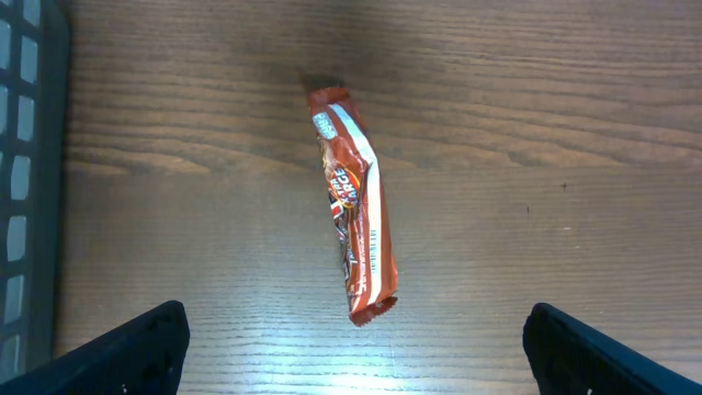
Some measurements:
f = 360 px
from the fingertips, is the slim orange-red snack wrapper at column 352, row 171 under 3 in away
no
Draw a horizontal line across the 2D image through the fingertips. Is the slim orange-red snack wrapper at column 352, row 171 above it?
yes
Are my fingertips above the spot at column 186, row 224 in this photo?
no
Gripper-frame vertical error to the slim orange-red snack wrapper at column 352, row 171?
1.0 in down
